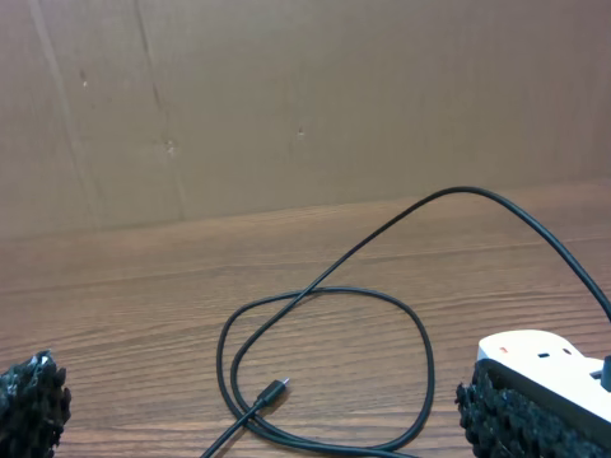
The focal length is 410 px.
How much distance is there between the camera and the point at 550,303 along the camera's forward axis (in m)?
0.395

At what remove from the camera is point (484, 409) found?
0.092 m

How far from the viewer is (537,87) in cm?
58.5

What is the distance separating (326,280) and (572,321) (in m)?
0.224

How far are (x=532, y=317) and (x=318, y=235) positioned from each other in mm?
259

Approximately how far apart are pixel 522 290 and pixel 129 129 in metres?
0.534

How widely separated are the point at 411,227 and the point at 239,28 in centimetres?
34.4

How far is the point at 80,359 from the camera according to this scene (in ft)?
1.221

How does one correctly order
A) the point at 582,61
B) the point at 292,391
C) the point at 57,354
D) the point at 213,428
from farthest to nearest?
the point at 582,61 > the point at 57,354 > the point at 292,391 > the point at 213,428

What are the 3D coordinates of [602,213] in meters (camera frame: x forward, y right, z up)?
(0.540, 0.367, 0.020)

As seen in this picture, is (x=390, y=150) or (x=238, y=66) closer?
(x=238, y=66)

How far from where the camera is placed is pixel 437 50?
1.831 ft

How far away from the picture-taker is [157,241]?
585mm

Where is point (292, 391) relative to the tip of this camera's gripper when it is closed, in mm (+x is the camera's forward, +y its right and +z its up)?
(230, -3, -93)

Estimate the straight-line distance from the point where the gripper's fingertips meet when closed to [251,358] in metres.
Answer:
0.280

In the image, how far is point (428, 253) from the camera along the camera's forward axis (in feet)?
1.602

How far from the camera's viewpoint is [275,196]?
2.077 feet

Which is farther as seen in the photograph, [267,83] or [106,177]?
[106,177]

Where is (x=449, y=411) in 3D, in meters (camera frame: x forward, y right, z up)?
(0.299, 0.101, -0.129)

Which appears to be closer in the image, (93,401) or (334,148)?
(93,401)

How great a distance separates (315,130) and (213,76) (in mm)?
160

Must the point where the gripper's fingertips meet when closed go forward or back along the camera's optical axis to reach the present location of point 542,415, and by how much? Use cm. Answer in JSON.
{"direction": "back", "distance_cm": 2.0}

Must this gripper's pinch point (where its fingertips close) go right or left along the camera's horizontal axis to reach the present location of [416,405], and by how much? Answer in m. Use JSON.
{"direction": "right", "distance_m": 0.088}

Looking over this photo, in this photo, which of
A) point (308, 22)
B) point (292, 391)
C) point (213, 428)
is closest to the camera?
point (213, 428)

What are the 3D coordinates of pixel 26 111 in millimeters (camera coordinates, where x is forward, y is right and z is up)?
(560, -404, 171)

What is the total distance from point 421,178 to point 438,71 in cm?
15.1

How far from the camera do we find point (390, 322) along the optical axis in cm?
38.9
